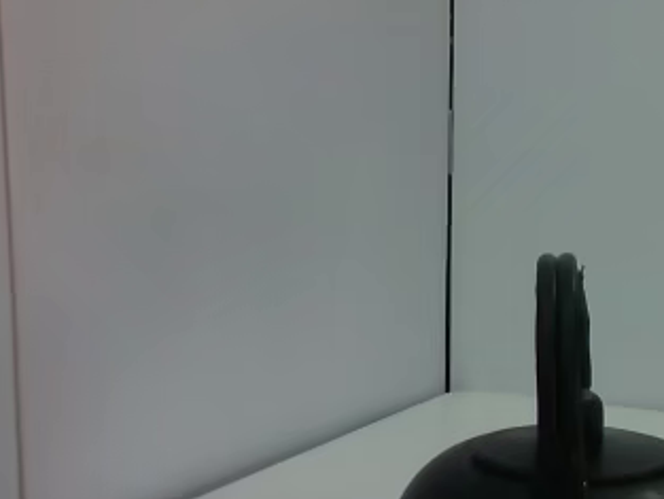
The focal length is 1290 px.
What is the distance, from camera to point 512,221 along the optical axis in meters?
0.914

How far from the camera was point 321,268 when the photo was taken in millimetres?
797

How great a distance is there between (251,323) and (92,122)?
0.556 feet

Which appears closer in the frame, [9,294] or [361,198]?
[9,294]

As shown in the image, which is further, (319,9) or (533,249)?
(533,249)

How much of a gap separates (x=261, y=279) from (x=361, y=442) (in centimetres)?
13.9

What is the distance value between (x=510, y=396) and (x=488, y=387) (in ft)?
0.058

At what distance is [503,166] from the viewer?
0.911 meters

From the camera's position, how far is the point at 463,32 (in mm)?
913

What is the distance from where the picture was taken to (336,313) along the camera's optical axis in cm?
81.6

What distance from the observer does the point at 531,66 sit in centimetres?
89.0

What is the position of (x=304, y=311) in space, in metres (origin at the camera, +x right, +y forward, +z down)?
(-0.017, 0.785, 0.037)

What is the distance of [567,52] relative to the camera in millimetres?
875

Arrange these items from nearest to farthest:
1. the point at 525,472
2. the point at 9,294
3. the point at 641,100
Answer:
the point at 525,472, the point at 9,294, the point at 641,100

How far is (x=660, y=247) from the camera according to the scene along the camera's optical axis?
861 mm

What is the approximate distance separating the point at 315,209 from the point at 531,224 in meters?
0.194

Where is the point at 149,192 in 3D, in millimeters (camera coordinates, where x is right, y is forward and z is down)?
(-90, 657, -28)

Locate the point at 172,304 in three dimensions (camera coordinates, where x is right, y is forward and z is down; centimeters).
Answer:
(-8.2, 67.9, 2.9)

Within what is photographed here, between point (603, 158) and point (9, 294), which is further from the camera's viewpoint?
point (603, 158)

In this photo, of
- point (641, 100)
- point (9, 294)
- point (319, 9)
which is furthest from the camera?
point (641, 100)

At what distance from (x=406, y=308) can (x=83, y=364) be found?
0.315m

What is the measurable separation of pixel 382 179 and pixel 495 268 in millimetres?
128

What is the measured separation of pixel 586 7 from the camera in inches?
34.03
